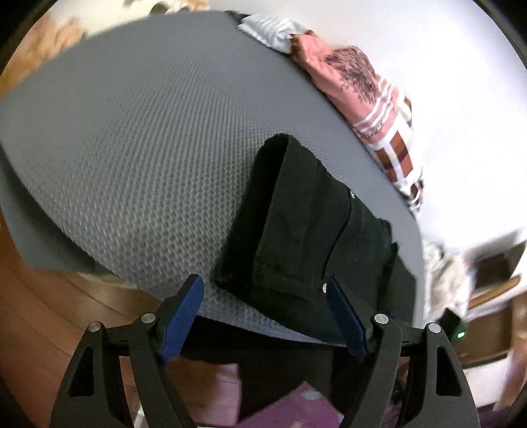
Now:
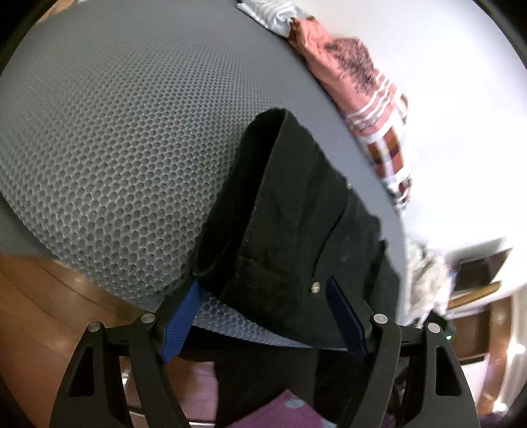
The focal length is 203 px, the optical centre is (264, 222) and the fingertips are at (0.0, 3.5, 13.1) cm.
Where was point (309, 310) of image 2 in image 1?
[319, 309]
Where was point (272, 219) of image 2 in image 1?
[283, 229]
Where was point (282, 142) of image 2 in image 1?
[287, 166]
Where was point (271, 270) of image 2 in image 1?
[282, 274]
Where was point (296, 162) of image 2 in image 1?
[302, 181]
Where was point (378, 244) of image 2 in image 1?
[389, 247]
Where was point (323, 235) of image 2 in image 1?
[330, 241]
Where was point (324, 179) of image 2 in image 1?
[328, 193]
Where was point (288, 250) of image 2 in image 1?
[297, 256]
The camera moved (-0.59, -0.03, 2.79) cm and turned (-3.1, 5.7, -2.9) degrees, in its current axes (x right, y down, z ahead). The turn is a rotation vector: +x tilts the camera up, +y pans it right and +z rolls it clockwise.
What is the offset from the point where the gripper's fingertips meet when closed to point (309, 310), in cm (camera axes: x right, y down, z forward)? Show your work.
In image 1: (319, 309)
Lens distortion: too large to triangulate
Depth ≈ 15.1 cm
Right of the camera ≈ 3.6 cm
Down from the camera ≈ 7.3 cm
From the fingertips = (right, down, depth) - fingertips = (3.6, 7.3, 15.1) - (0.0, 3.5, 13.1) = (3.6, 3.8, 2.0) cm
Is that point where the fingertips would close? no
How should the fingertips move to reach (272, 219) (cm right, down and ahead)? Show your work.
In image 1: (283, 229)
Lens distortion: small
Without the rotation = (283, 229) rotated by (3.1, -5.7, 2.9) degrees = (263, 218)
Parallax in x = 263 - 272 = -9 px, too small to triangulate
Depth ≈ 11.8 cm
Right of the camera = (x - centre x) × depth / focal length = (272 - 264) × 11.8 / 203 = 0.5 cm
Down from the camera = (y - centre y) × depth / focal length = (219 - 222) × 11.8 / 203 = -0.2 cm
From the fingertips = (right, down, depth) - fingertips = (0.5, -0.2, 11.8) - (0.0, 3.5, 13.1) = (0.5, -3.7, -1.3) cm
Is that point where the fingertips would close? no
